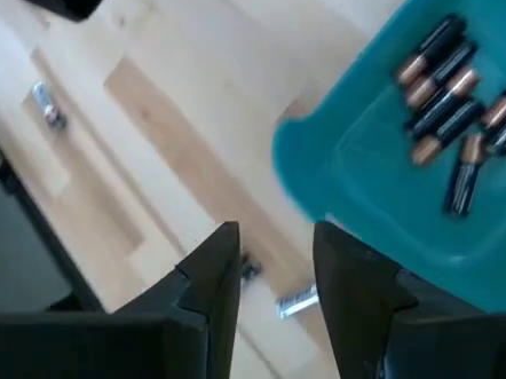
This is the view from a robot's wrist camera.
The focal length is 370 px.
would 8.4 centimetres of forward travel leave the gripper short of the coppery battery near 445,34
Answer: yes
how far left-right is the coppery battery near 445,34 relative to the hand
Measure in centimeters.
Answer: right: 12 centimetres
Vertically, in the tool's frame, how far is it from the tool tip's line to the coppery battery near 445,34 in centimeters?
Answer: up: 6 centimetres
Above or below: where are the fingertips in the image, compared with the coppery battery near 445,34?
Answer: below
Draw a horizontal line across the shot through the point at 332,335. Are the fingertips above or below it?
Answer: above
